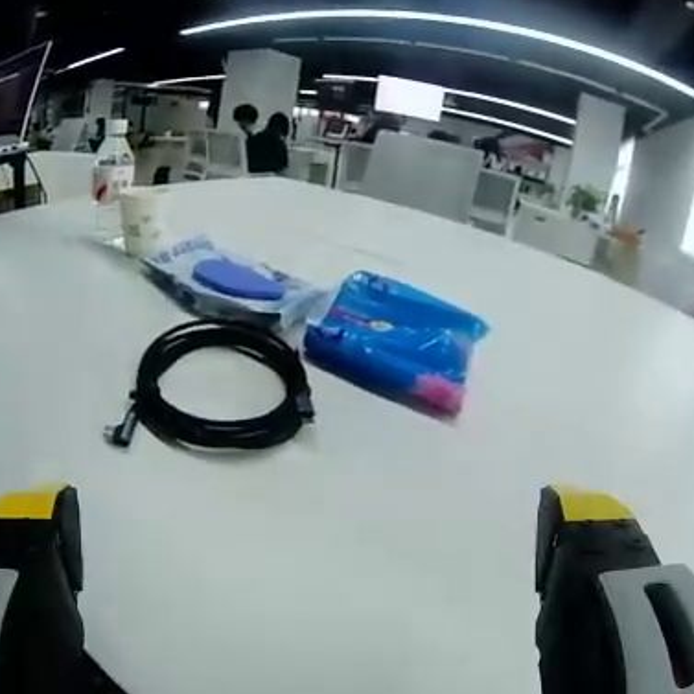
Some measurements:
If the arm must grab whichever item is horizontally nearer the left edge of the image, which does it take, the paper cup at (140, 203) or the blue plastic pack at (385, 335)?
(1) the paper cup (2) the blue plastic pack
1
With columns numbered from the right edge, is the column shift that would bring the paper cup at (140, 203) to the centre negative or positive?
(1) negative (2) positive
1
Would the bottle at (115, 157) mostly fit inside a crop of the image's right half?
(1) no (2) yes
1
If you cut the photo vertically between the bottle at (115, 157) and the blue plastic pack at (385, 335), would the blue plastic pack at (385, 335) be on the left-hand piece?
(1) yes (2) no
2
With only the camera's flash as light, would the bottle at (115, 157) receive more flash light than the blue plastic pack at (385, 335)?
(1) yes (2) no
2
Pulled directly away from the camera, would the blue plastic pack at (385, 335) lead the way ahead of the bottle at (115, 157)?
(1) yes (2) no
2
